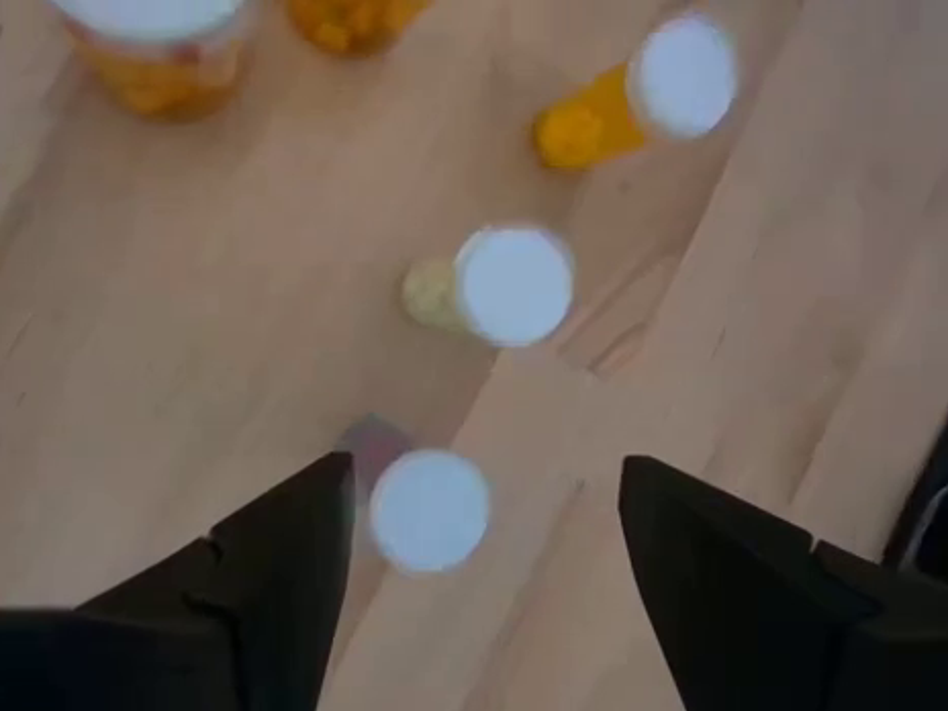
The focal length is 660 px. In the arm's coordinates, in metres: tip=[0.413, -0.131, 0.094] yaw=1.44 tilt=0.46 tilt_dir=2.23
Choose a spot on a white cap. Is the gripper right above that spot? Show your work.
White cap: at (428, 519)
Where the gripper would land: (424, 457)
Error right in the picture ~ 0.001 m
Error up in the picture ~ -0.014 m
Picture right, in the arm's axes = (cos(yaw), sin(yaw)) = (cos(1.44), sin(1.44)) = (0.130, 0.991)
Picture up, in the arm's axes = (-sin(yaw), cos(yaw)) = (-0.991, 0.130)
Move = error right * picture right + error up * picture up = 0.001 * (0.130, 0.991) + (-0.014) * (-0.991, 0.130) = (0.014, -0.001) m
Goal = tip + move = (0.413, -0.131) + (0.014, -0.001) = (0.427, -0.132) m
Distance to move = sqrt(0.014**2 + (-0.001)**2) = 0.014 m
Lined up (within 0.02 m)? 0.014 < 0.02, so yes
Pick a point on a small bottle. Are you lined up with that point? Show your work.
Small bottle: at (656, 101)
Where the gripper would land: (424, 457)
Error right in the picture ~ 0.054 m
Error up in the picture ~ 0.082 m
Picture right, in the arm's axes = (cos(yaw), sin(yaw)) = (cos(1.44), sin(1.44)) = (0.130, 0.991)
Picture up, in the arm's axes = (-sin(yaw), cos(yaw)) = (-0.991, 0.130)
Move = error right * picture right + error up * picture up = 0.054 * (0.130, 0.991) + 0.082 * (-0.991, 0.130) = (-0.074, 0.064) m
Goal = tip + move = (0.413, -0.131) + (-0.074, 0.064) = (0.339, -0.067) m
Distance to move = sqrt((-0.074)**2 + 0.064**2) = 0.098 m
Lined up (within 0.02 m)? 0.098 >= 0.02, so no
